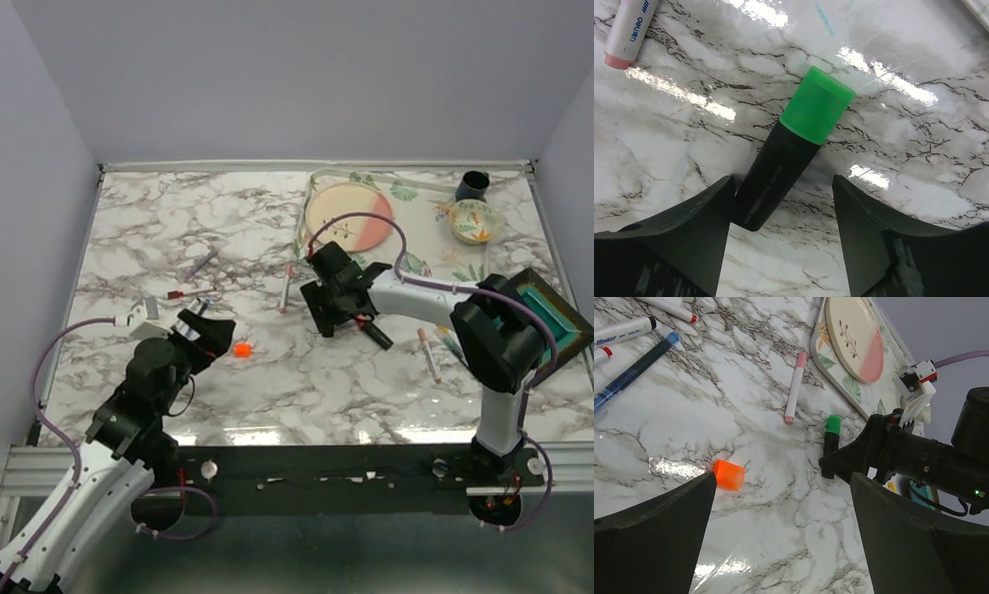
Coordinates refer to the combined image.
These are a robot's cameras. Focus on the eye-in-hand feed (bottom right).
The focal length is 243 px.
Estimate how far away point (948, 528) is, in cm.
6.7
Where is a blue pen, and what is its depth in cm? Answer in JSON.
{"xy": [637, 368], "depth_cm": 20.6}
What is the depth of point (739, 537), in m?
0.26
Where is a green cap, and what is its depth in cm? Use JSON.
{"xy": [833, 424], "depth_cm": 40.0}
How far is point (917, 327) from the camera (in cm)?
72.9
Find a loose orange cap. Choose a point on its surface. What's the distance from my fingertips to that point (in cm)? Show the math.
Where the fingertips would meet: pixel (782, 479), depth ≈ 14.9 cm
Loose orange cap: pixel (729, 475), depth ≈ 24.8 cm
Forward = object depth − fingertip depth = 24.8 − 14.9 = 9.9 cm
Right of the fingertips ≈ -5.9 cm
Down from the fingertips ≈ 0.9 cm
Distance = √(forward² + right² + down²) = √(9.9² + (-5.9)² + 0.9²) = 11.6 cm
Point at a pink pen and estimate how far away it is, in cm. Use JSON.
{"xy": [795, 386], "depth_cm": 35.1}
